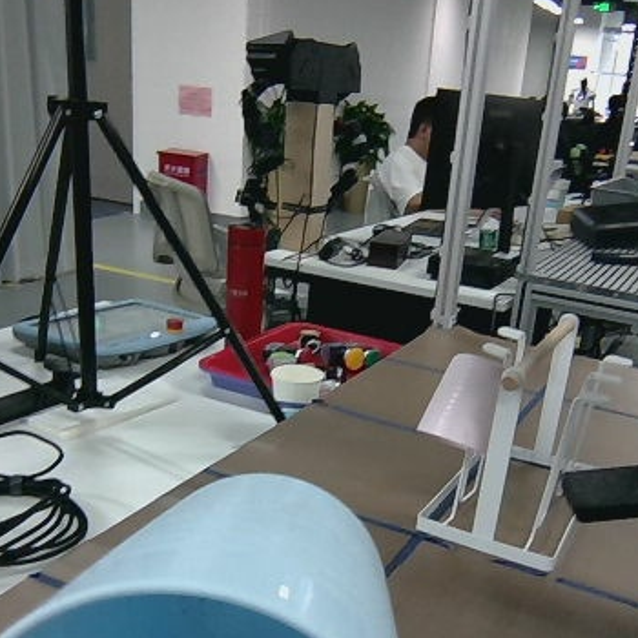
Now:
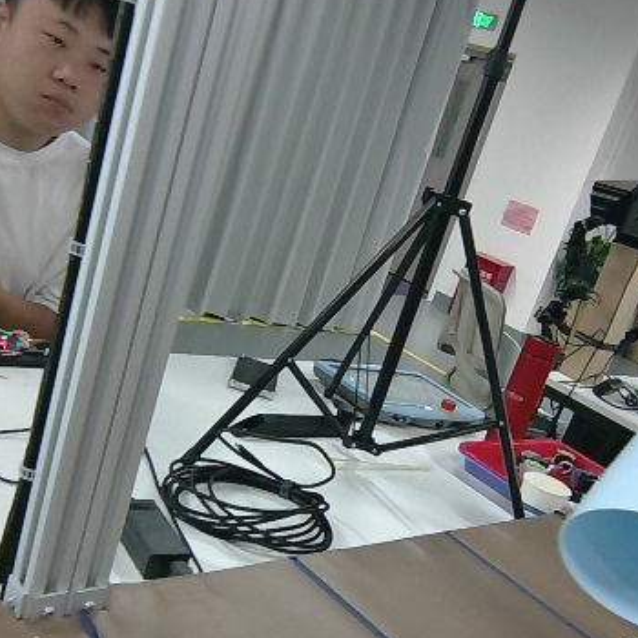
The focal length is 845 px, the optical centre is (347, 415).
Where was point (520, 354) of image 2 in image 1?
[228, 248]
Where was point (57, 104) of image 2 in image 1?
out of view
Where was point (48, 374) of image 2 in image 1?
out of view
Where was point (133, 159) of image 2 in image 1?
out of view
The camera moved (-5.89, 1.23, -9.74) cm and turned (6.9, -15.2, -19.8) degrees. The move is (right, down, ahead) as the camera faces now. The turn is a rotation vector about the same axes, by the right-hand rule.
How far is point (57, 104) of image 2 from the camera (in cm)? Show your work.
Same point in image 1: out of view, so can't triangulate
Estimated depth ≈ 128.7 cm
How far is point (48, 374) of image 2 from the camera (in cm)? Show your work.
Same point in image 1: out of view, so can't triangulate
Estimated depth ≈ 55.7 cm
